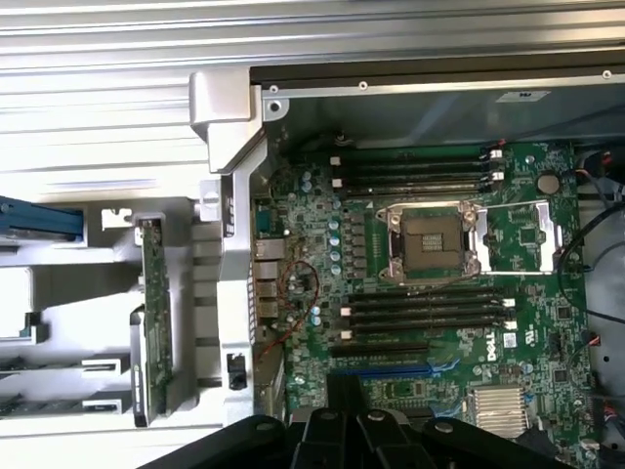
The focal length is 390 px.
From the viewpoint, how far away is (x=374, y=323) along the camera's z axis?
0.357m

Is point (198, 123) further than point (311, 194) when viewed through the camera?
No

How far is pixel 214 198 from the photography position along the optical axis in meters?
0.229

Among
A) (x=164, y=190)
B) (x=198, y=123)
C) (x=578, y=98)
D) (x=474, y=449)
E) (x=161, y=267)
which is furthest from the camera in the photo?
(x=164, y=190)

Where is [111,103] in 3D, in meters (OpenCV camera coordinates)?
(-0.205, -0.139, 0.390)

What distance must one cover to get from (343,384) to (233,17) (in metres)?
0.388

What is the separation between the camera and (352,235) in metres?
0.362

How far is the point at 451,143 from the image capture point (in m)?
0.358

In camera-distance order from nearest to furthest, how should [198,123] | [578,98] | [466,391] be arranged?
[198,123] < [578,98] < [466,391]

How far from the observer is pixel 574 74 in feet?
0.706

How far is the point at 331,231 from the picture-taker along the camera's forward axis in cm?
36.3

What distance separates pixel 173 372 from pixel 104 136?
0.246 m

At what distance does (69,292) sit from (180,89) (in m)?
0.227

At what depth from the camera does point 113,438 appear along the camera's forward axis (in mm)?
371

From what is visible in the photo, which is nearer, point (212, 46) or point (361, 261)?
point (361, 261)

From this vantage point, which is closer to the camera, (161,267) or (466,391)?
(161,267)

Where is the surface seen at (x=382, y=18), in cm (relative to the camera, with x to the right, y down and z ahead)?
(7.2, -22.5, 38.7)

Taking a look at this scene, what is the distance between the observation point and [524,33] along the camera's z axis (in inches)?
15.07

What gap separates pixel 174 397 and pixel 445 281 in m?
0.270

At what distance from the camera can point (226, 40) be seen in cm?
39.0

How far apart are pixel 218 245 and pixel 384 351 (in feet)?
0.620

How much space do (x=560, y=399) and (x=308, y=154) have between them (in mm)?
329

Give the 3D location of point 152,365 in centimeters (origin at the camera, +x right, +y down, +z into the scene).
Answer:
(-12.7, 10.1, 30.6)
